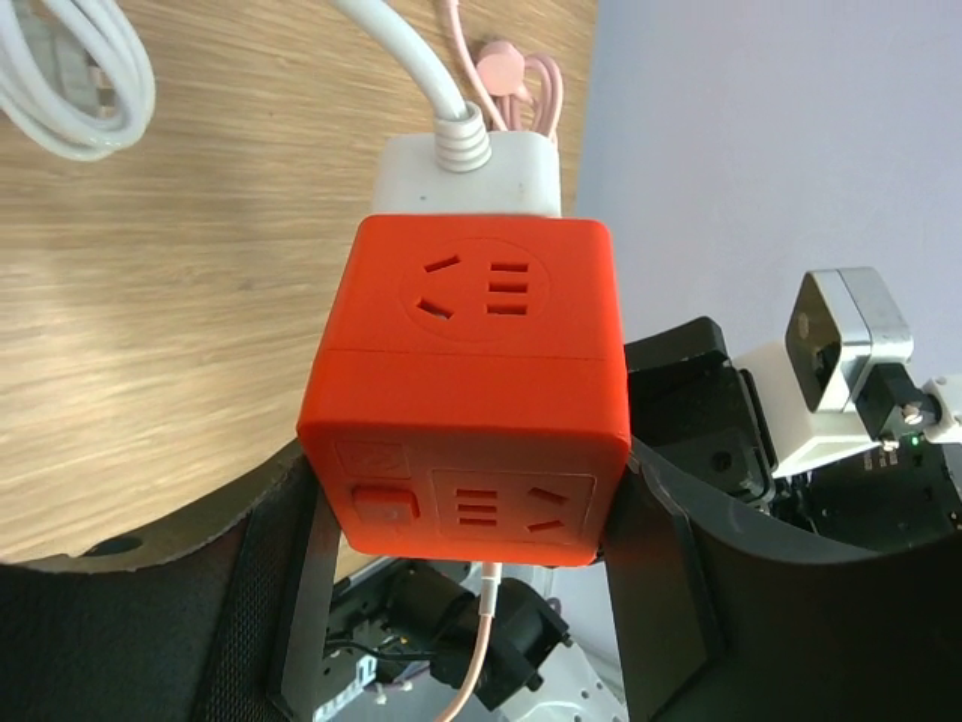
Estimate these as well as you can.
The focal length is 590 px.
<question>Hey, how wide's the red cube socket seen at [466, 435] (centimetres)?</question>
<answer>5.7cm</answer>
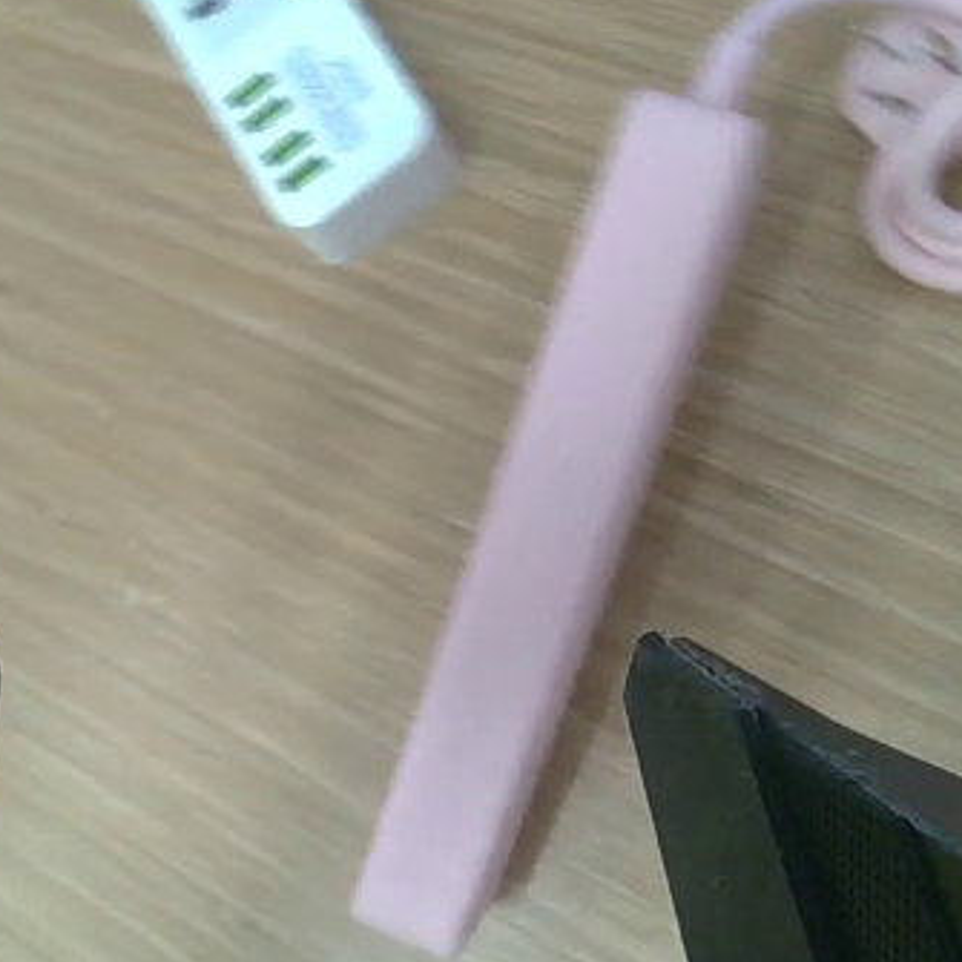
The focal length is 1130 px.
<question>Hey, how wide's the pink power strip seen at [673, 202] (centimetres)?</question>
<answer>3.1cm</answer>
